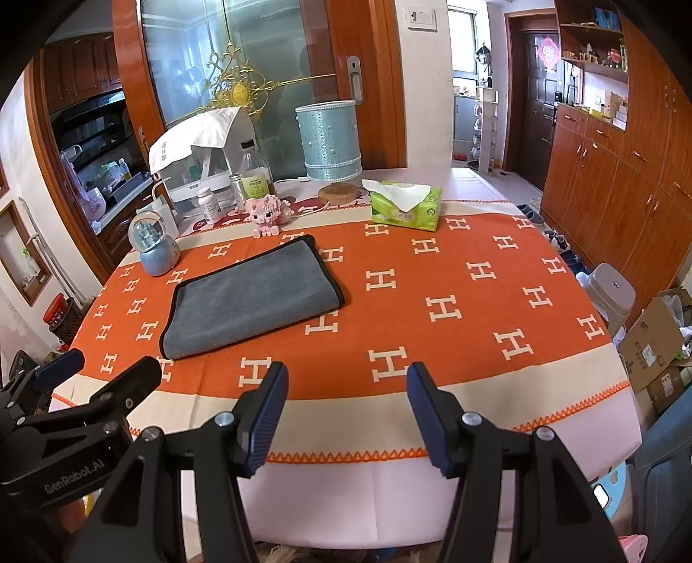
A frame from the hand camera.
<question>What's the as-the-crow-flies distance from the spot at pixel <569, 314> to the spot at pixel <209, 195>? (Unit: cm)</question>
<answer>approx 83.7 cm</answer>
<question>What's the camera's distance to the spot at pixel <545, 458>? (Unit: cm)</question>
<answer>Estimated at 5.5 cm.</answer>
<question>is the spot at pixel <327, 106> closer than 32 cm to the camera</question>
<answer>no</answer>
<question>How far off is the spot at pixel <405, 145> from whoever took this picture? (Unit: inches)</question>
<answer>Maybe 28.5 in.</answer>
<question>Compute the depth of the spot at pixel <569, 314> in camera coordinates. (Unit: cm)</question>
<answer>Its depth is about 31.6 cm.</answer>
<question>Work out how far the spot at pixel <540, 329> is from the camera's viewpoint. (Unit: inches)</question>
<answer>It's roughly 12.2 in from the lens.</answer>
